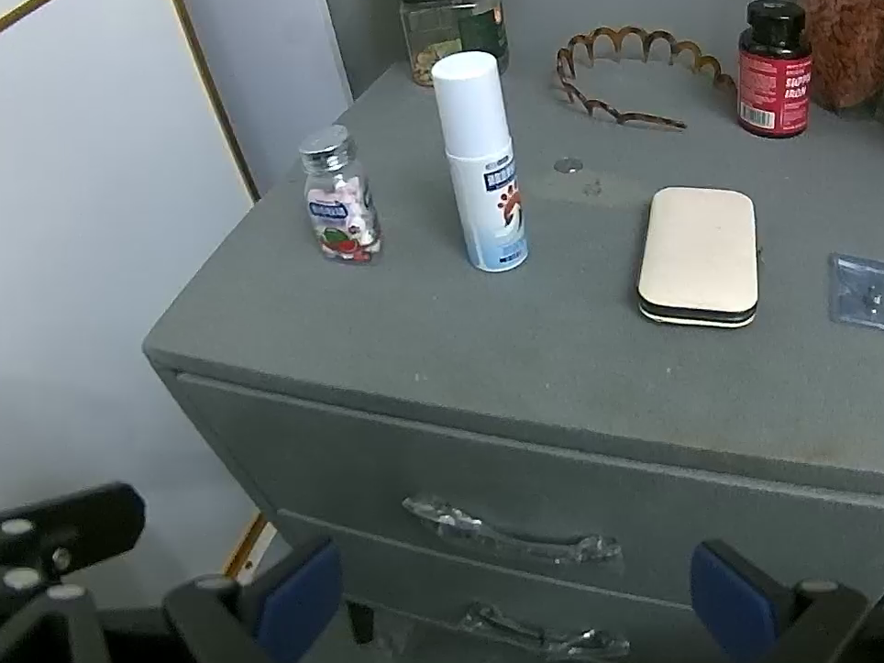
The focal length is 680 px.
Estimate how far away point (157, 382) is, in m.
0.54
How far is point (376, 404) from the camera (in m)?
0.33
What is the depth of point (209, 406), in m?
0.40
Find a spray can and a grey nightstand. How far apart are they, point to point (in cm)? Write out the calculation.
Spray can: at (467, 80), depth ≈ 28.5 cm
Grey nightstand: at (524, 398), depth ≈ 31.0 cm
Offset in the image plane ≈ 14.6 cm
Depth offset = 31.0 − 28.5 = 2.5 cm
Straight-line distance = √(offset in the image plane² + depth offset²) = √(14.6² + 2.5²) = 14.8 cm
